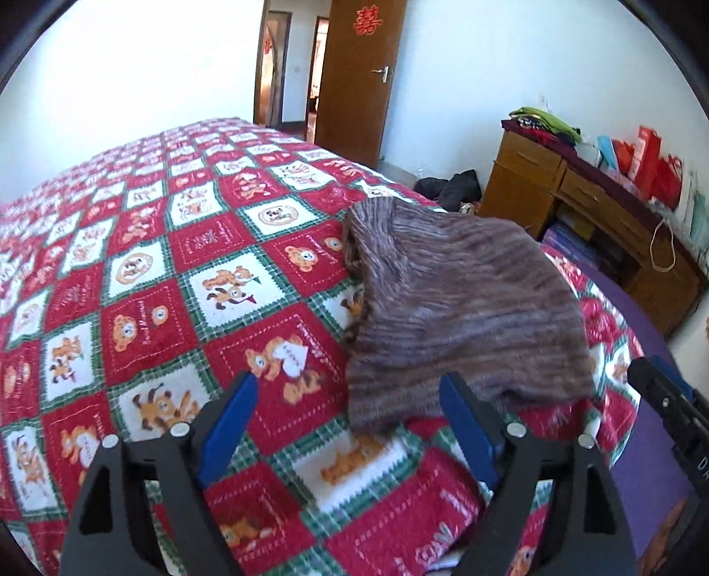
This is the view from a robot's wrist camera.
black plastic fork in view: No.
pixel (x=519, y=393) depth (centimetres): 15
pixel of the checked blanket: (x=177, y=274)
